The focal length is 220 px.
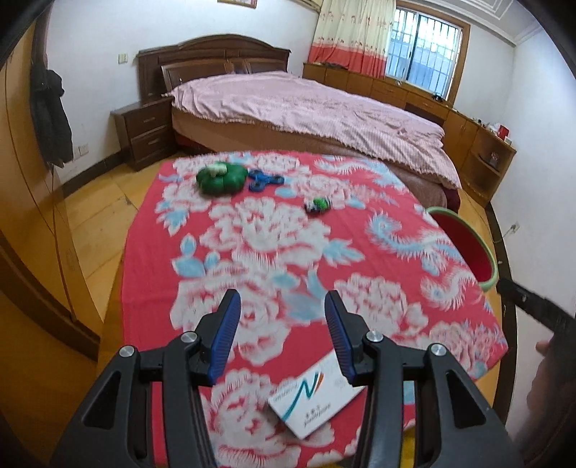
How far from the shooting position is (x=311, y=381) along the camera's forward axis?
0.165 metres

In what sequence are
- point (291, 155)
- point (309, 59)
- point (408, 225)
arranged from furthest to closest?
1. point (309, 59)
2. point (291, 155)
3. point (408, 225)

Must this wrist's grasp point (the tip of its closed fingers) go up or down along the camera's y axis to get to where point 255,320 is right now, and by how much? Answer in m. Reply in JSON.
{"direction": "down", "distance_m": 0.053}

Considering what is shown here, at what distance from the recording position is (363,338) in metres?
0.076

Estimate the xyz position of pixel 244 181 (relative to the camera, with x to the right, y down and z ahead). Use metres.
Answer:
(-0.073, -0.102, 0.384)

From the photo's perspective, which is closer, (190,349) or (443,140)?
(190,349)

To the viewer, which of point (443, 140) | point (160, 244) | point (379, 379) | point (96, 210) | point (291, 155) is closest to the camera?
point (379, 379)

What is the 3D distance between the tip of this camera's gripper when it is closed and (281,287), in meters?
0.126

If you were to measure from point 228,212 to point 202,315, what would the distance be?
172mm

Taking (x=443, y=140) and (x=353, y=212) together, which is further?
(x=443, y=140)

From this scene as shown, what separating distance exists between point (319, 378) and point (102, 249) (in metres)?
1.241

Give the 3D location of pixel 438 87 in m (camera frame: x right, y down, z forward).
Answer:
(2.349, -2.310, 2.175)

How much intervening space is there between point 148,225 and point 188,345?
29.9 cm

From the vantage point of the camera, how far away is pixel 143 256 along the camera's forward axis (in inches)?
10.23

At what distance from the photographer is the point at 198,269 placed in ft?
0.849

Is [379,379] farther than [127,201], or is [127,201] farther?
[127,201]

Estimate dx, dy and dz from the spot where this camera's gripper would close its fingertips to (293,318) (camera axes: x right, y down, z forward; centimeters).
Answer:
(0.9, 5.2, 9.9)

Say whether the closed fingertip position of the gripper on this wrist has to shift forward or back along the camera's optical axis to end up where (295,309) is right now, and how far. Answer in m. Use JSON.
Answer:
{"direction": "forward", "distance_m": 0.106}

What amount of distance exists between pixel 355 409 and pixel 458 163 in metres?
3.082

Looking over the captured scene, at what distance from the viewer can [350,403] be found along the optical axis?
0.536 ft

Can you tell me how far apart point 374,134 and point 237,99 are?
2.863 ft

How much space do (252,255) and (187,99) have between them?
158.4cm

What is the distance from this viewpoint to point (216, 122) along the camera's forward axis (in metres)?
1.177

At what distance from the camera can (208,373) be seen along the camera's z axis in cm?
6.1

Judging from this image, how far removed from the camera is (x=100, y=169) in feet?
4.381

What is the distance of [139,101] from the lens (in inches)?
50.16

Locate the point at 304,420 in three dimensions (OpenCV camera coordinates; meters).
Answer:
(0.016, 0.152, 0.139)
